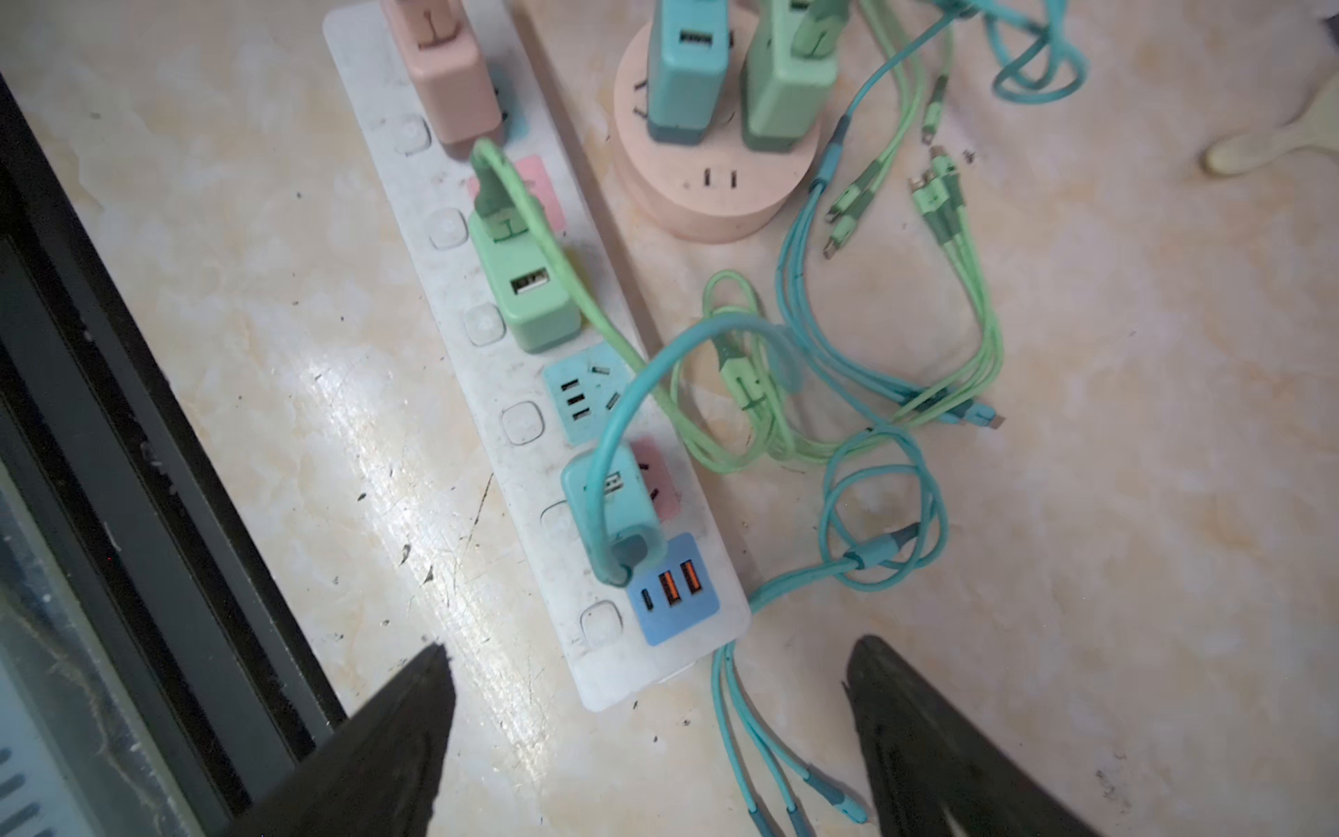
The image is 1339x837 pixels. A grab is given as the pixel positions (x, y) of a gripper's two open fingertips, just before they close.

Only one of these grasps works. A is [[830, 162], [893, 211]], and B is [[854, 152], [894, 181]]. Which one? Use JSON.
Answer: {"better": "B", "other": "blocked"}

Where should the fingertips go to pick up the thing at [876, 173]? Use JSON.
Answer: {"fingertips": [[852, 145], [900, 179]]}

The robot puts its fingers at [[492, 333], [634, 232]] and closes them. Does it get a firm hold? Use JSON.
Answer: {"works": true}

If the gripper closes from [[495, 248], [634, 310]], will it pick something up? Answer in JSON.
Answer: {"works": false, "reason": "finger_hits_object"}

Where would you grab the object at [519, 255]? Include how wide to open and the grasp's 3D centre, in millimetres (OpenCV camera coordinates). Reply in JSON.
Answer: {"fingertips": [[486, 294], [607, 222]], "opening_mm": 44, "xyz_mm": [-32, -41, 146]}

